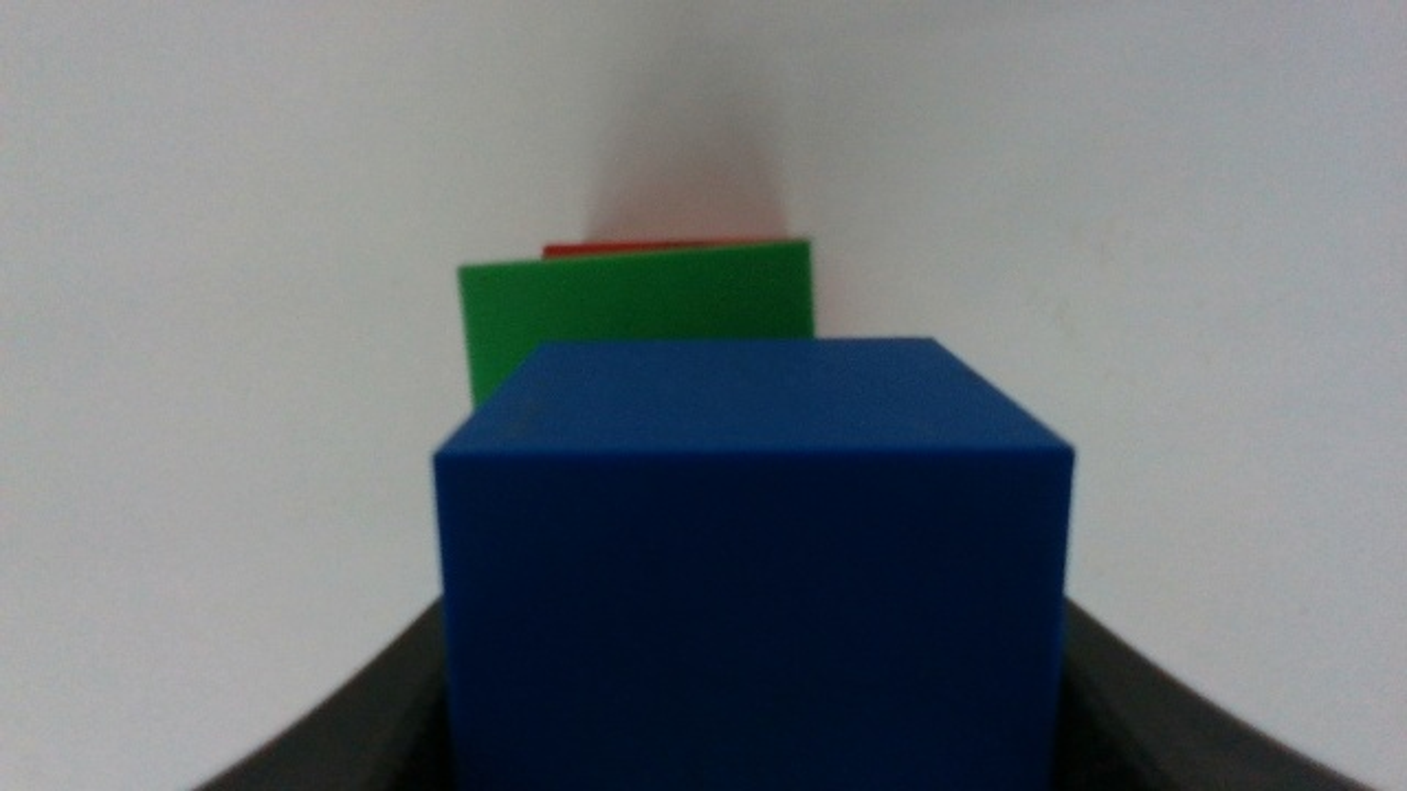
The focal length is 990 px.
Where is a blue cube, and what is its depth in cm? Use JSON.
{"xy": [755, 517], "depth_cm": 8.6}
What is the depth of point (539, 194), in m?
0.224
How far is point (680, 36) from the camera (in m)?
0.221
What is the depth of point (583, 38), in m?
0.220
